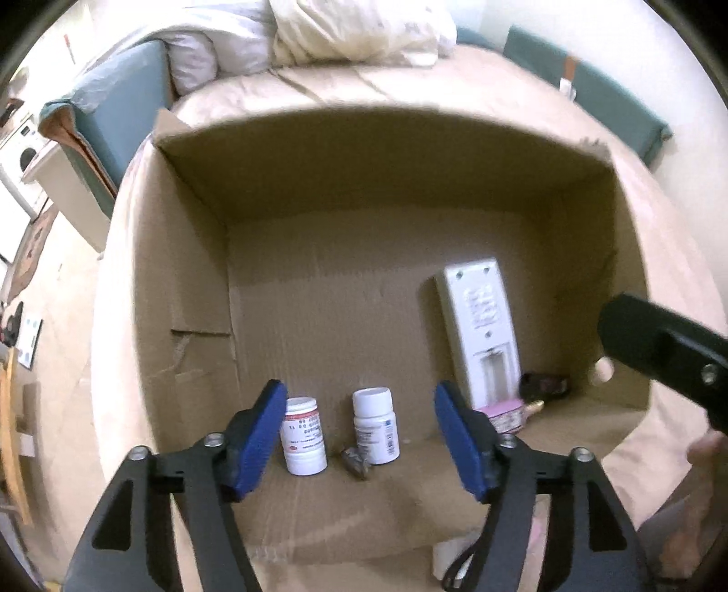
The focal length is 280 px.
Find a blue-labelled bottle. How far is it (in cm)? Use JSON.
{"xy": [376, 426], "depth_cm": 16.0}
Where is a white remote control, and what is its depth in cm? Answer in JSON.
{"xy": [478, 328], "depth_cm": 17.6}
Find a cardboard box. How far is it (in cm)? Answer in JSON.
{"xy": [191, 283], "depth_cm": 12.6}
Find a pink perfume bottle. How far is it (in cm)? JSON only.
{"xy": [508, 417], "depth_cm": 15.9}
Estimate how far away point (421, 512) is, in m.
0.105
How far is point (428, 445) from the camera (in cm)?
17.6
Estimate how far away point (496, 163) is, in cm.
14.1
